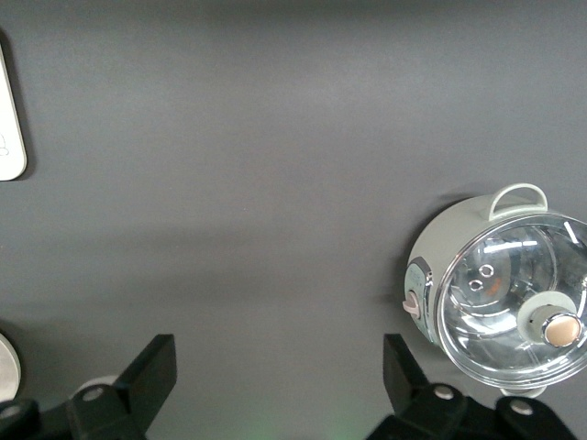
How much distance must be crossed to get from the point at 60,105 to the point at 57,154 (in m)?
0.071

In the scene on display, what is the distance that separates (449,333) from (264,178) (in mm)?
339

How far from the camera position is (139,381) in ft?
0.392

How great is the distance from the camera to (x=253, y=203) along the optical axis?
545 millimetres

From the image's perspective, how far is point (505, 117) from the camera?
0.515m

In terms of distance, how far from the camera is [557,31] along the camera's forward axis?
488 millimetres

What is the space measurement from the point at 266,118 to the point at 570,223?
16.74 inches

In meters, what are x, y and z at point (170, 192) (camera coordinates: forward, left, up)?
(0.540, 0.192, 0.045)

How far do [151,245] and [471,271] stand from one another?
0.464 m

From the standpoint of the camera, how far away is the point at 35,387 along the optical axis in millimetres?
625

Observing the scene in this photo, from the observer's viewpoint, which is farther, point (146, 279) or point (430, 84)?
point (146, 279)

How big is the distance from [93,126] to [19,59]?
0.420 ft

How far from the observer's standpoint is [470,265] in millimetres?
441

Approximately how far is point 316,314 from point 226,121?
34.0 cm

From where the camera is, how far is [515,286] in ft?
1.723

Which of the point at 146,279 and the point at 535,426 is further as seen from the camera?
the point at 146,279

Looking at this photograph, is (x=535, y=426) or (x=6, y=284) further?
(x=6, y=284)

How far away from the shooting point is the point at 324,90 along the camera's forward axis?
1.658 feet

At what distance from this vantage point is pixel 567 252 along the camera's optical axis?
46.9 centimetres

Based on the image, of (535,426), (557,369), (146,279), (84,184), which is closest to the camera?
(535,426)

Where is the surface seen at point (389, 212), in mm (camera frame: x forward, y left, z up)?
(550, -145, 14)

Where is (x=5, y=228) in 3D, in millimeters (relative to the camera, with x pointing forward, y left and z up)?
(554, 457, -11)

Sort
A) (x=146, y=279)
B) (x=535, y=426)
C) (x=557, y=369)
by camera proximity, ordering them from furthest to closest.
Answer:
(x=146, y=279) > (x=557, y=369) > (x=535, y=426)
